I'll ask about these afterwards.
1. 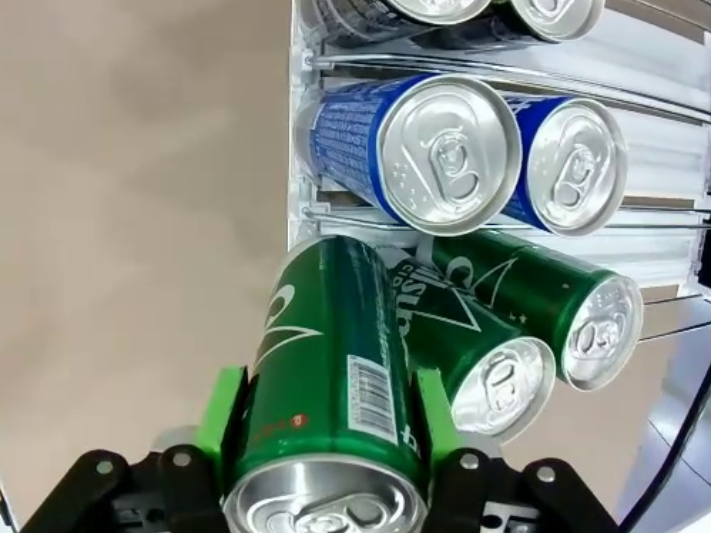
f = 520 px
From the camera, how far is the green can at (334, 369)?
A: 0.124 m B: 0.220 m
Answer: A: 0.124 m
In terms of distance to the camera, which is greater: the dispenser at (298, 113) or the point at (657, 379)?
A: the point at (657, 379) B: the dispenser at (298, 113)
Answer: A: the point at (657, 379)
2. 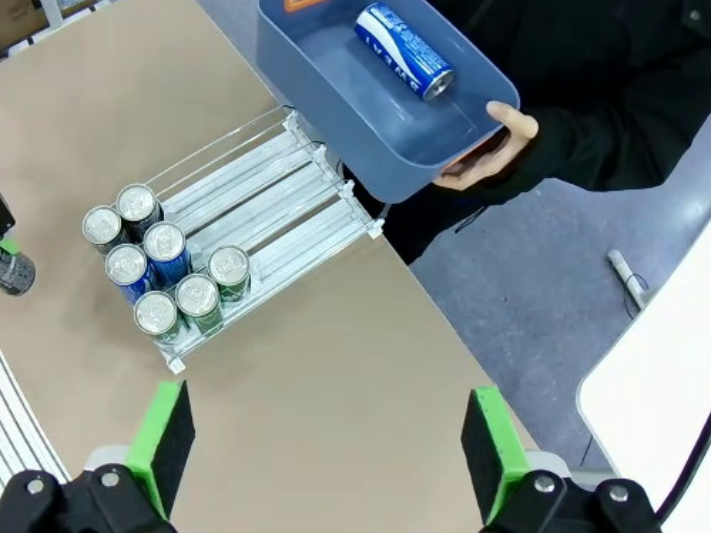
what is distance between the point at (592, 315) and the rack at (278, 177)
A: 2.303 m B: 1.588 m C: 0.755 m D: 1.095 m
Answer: B: 1.588 m
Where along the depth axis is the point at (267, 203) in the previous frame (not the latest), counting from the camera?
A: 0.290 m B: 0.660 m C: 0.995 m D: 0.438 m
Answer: A: 0.290 m
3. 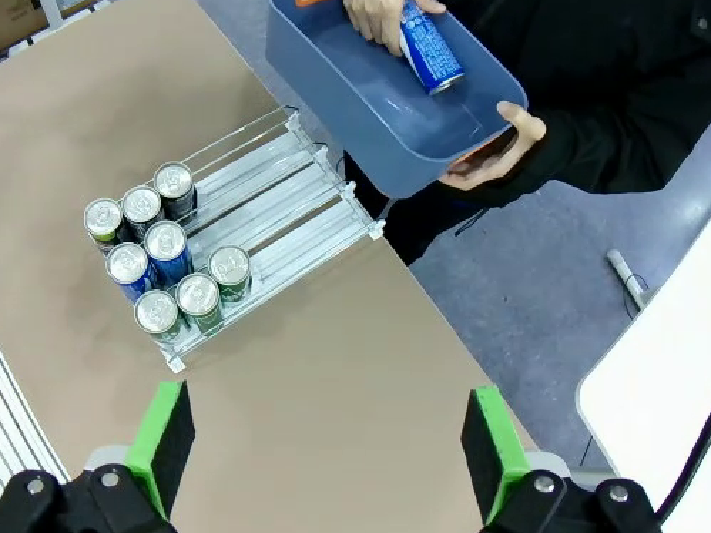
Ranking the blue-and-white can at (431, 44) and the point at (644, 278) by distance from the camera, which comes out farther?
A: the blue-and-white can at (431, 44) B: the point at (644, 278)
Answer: B: the point at (644, 278)
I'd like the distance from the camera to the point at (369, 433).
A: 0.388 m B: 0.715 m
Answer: B: 0.715 m
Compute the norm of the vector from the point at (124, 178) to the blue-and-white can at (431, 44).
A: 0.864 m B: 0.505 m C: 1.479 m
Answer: B: 0.505 m
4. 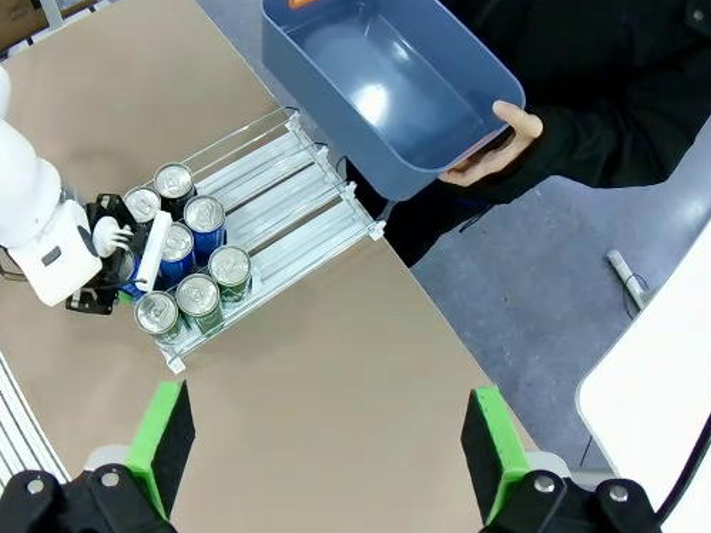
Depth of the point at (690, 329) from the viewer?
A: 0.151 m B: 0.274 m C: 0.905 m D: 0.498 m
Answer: C: 0.905 m
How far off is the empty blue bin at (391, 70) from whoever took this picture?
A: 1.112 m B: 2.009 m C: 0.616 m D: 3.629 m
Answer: C: 0.616 m
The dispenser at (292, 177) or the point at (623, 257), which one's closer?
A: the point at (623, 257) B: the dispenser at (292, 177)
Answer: B: the dispenser at (292, 177)
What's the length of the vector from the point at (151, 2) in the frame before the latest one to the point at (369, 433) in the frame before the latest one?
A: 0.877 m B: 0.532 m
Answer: A: 0.877 m
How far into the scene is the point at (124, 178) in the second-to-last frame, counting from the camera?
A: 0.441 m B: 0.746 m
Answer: B: 0.746 m
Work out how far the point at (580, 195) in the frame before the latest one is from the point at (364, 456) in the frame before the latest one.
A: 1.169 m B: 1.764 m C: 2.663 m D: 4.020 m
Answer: B: 1.764 m
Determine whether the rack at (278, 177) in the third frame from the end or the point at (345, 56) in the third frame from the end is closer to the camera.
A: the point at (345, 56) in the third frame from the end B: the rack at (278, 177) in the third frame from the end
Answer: A: the point at (345, 56) in the third frame from the end
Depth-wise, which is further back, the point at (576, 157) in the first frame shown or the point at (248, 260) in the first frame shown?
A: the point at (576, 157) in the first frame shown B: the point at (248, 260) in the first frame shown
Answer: B: the point at (248, 260) in the first frame shown
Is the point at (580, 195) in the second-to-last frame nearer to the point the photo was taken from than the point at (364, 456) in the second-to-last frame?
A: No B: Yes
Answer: A: No
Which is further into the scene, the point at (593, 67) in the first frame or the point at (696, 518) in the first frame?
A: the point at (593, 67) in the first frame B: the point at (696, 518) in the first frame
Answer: B: the point at (696, 518) in the first frame
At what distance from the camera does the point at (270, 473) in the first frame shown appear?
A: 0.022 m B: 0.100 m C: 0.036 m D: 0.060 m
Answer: B: 0.100 m
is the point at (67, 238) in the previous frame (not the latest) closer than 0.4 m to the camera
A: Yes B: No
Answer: B: No
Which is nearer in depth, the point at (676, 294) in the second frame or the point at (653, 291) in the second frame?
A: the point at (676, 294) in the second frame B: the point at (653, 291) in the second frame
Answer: A: the point at (676, 294) in the second frame
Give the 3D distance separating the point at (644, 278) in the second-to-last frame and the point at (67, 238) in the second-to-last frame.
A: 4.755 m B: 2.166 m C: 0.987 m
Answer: B: 2.166 m
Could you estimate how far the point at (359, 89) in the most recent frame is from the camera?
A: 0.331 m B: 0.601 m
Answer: B: 0.601 m
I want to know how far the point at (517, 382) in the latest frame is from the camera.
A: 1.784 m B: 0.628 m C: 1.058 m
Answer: A: 1.784 m
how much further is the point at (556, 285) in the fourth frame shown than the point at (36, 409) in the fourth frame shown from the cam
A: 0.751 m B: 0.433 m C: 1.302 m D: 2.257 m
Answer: C: 1.302 m
